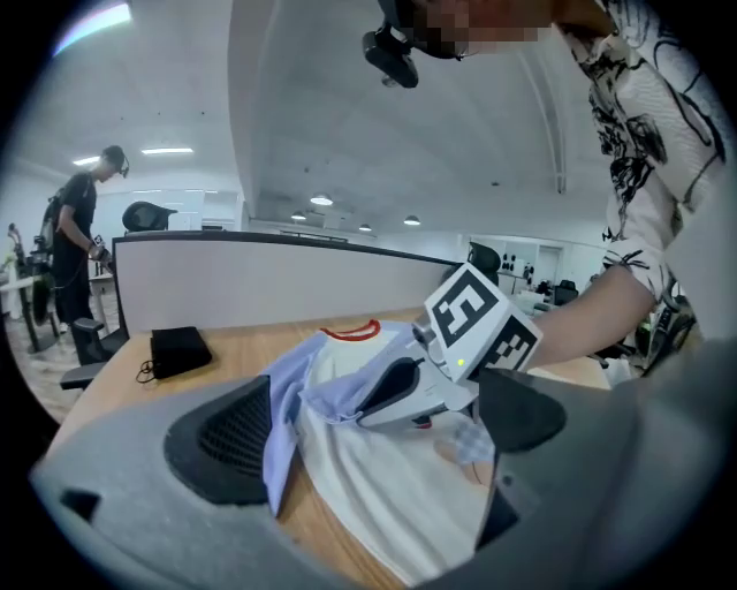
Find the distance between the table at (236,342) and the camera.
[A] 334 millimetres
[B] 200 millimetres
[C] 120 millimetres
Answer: [A]
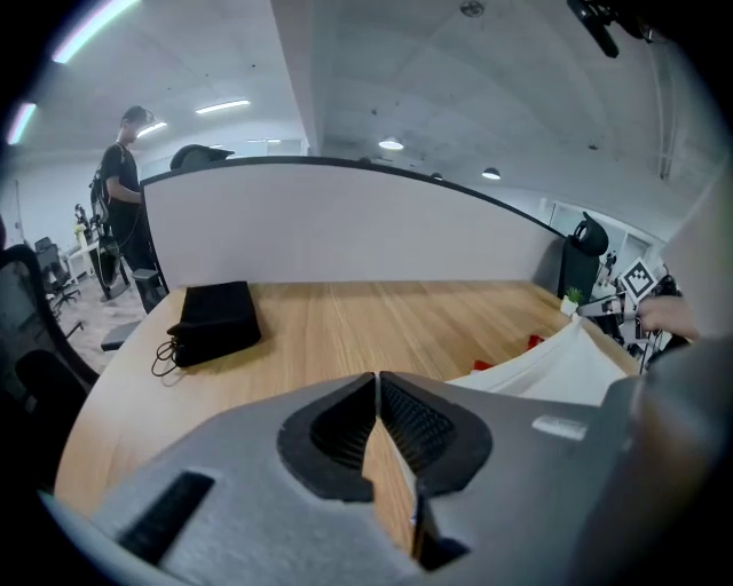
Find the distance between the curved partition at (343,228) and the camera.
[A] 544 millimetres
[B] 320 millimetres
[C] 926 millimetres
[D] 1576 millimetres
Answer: [B]
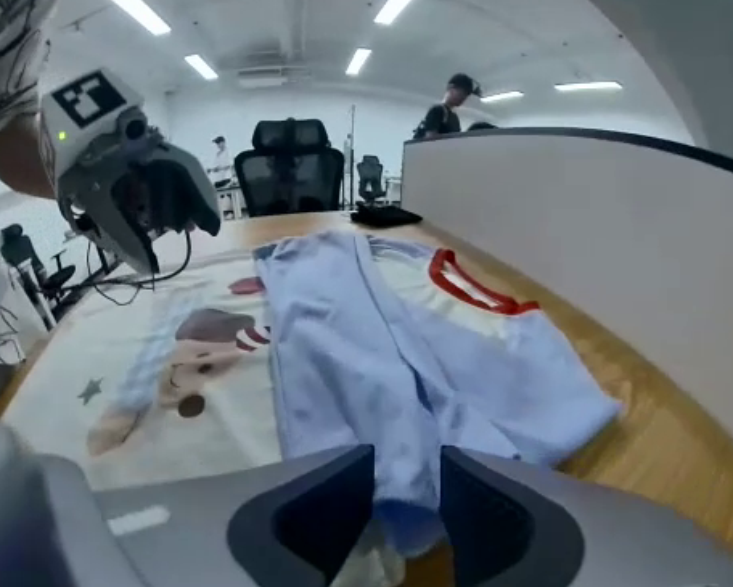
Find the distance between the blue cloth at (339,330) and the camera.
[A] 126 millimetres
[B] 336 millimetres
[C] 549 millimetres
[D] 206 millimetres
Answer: [D]
